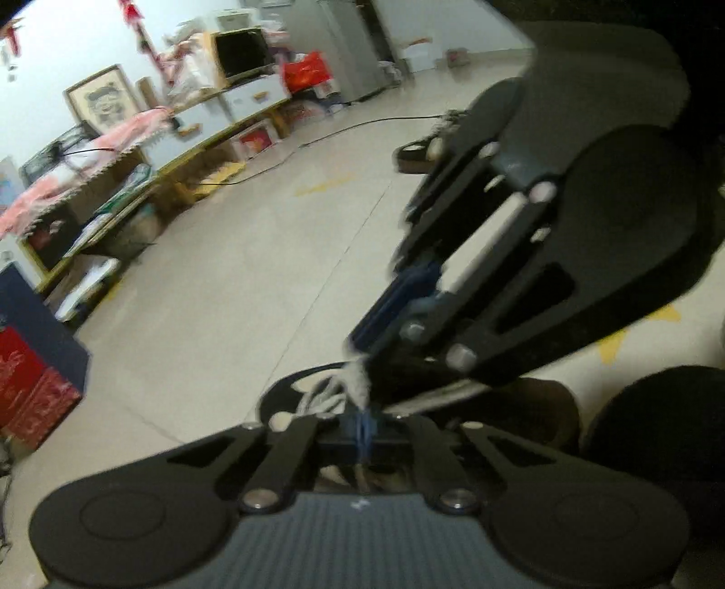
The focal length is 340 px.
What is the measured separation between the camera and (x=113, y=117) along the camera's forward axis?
954 millimetres

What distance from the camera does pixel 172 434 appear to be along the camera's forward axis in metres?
0.334

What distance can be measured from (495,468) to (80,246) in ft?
3.796

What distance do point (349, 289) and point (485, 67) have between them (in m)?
2.550

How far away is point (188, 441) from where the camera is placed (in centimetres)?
31.9

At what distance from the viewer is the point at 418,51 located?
8.873ft

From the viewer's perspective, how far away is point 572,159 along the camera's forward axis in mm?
71

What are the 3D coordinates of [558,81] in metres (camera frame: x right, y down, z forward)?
(0.063, -0.076, 0.074)

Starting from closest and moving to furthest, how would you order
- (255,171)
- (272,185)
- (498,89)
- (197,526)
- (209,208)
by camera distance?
1. (197,526)
2. (498,89)
3. (272,185)
4. (209,208)
5. (255,171)

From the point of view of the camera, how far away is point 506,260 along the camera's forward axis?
0.270 feet

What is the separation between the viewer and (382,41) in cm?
260.6

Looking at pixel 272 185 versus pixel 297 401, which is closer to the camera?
pixel 297 401

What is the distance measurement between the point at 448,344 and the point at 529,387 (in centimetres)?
9.2

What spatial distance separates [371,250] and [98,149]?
41.27 inches

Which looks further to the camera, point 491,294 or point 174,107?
point 174,107

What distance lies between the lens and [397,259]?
0.133 meters

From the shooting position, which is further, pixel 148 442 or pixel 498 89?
pixel 148 442

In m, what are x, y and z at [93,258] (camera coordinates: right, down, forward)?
(-0.893, -0.205, 0.862)

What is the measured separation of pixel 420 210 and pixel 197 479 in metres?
0.122

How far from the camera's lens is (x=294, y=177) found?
894mm

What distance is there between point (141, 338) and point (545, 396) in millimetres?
636

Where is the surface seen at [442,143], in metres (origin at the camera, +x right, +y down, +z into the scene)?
(0.149, -0.318, 0.542)

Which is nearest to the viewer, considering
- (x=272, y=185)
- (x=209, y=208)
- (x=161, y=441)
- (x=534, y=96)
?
(x=534, y=96)
